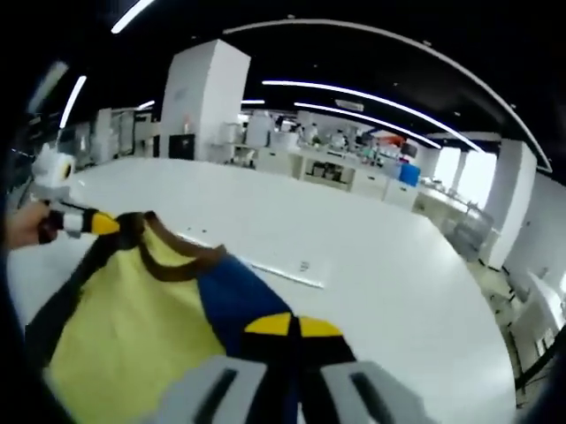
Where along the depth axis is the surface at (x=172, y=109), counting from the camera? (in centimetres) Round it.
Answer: It's 212 cm away.
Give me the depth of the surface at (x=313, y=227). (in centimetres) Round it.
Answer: 43 cm, roughly.
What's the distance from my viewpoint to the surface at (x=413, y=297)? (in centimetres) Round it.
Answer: Close to 26 cm.
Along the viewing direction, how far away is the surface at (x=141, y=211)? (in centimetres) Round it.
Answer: Roughly 36 cm from the viewpoint.
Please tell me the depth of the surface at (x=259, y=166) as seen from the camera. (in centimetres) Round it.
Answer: I'd say 225 cm.
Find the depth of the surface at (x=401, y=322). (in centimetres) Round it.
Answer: That's 21 cm.
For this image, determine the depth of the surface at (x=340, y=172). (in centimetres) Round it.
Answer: It's about 430 cm away.
